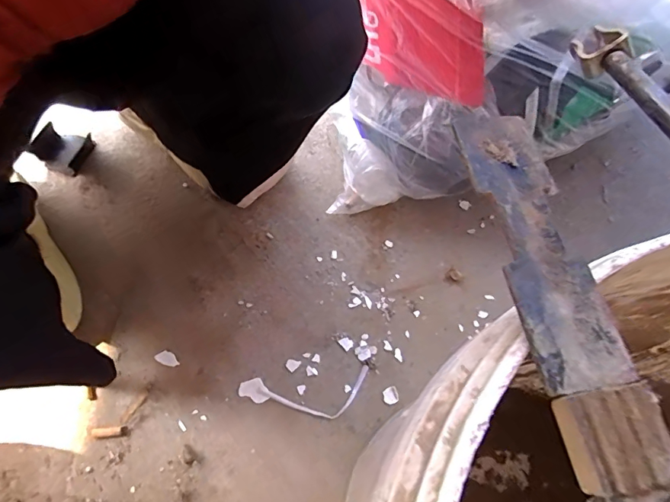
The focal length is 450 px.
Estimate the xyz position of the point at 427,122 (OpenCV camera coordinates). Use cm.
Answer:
(10.6, -14.8, 51.6)

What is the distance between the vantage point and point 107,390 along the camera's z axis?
0.48 meters

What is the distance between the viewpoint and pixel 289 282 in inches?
21.27

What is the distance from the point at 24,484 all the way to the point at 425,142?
0.55m

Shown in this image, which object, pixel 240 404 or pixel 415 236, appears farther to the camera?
pixel 415 236

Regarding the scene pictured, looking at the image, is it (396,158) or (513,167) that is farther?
(396,158)

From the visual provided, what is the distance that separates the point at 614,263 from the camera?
15.7 cm

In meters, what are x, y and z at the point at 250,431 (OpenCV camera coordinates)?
(-0.088, 0.188, 0.472)

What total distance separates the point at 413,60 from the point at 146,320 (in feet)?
1.37

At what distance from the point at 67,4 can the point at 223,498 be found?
1.414ft

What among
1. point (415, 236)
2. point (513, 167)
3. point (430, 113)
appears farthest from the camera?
point (415, 236)

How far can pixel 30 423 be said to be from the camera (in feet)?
1.51

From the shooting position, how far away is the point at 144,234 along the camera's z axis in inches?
21.89

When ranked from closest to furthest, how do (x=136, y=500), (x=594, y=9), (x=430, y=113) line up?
(x=594, y=9) → (x=136, y=500) → (x=430, y=113)

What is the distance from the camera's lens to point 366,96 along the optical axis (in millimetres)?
624

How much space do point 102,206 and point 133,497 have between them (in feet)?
1.11

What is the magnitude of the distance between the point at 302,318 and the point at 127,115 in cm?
35.4

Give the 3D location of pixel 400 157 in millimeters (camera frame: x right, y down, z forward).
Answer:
(79, -113, 542)

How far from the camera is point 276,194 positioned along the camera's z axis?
1.933ft

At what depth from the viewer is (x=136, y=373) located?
48.8 cm

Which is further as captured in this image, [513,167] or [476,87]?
[476,87]

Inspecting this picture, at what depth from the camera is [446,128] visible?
20.13 inches

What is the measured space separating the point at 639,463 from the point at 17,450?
537 millimetres
